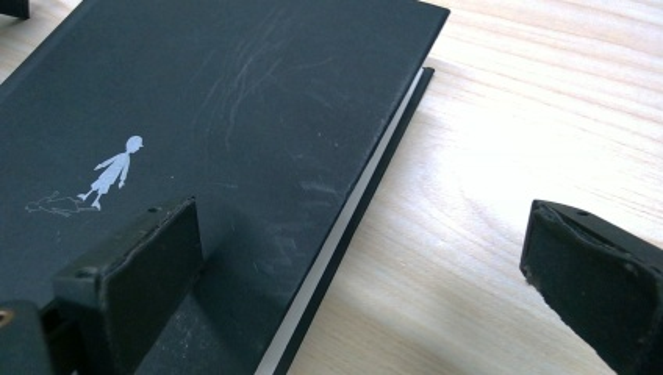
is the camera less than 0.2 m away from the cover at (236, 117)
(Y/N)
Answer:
Y.
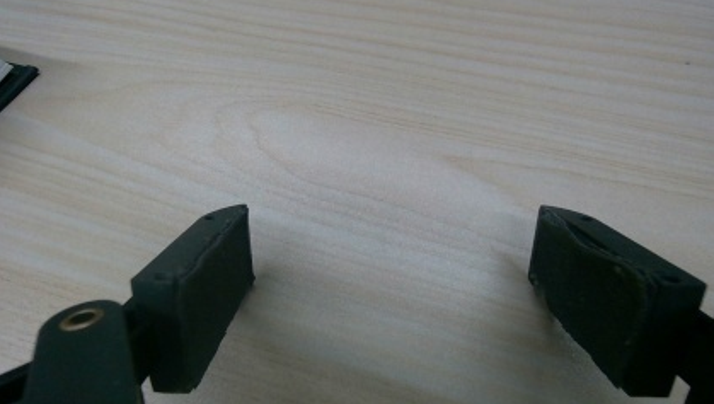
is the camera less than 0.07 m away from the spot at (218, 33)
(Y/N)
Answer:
N.
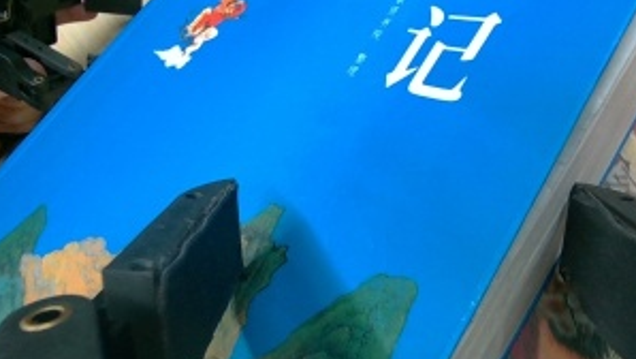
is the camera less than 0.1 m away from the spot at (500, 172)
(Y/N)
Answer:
Y.
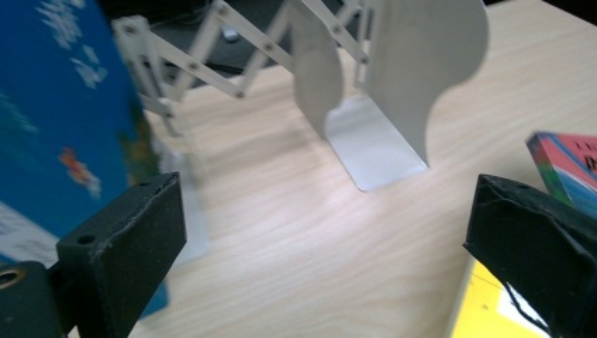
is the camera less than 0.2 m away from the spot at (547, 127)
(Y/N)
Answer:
N.
